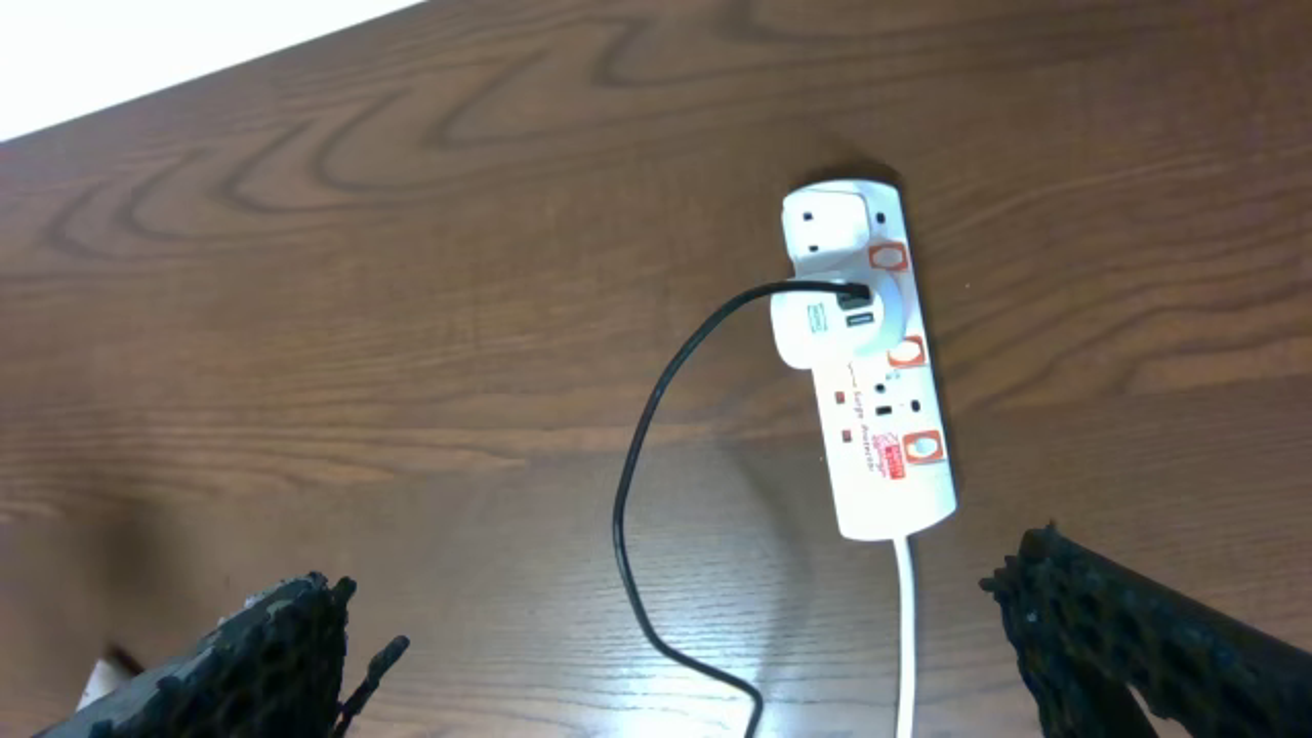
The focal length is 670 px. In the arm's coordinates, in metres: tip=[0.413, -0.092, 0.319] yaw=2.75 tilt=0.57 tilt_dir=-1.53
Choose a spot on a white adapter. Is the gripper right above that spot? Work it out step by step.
White adapter: at (853, 339)
Spot straight below the gripper: (790, 468)
Gap right in the picture ~ 0.037 m
Gap up in the picture ~ 0.071 m
Picture right, in the arm's axes = (cos(yaw), sin(yaw)) = (cos(2.75), sin(2.75)) = (-0.924, 0.382)
Picture up, in the arm's axes = (-sin(yaw), cos(yaw)) = (-0.382, -0.924)
Move = gap right * picture right + gap up * picture up = 0.037 * (-0.924, 0.382) + 0.071 * (-0.382, -0.924) = (-0.061, -0.051) m
Goal = tip + move = (0.413, -0.092) + (-0.061, -0.051) = (0.352, -0.143) m
Length of the move = sqrt((-0.061)**2 + (-0.051)**2) = 0.080 m
Lined up (within 0.02 m)? 0.080 >= 0.02, so no
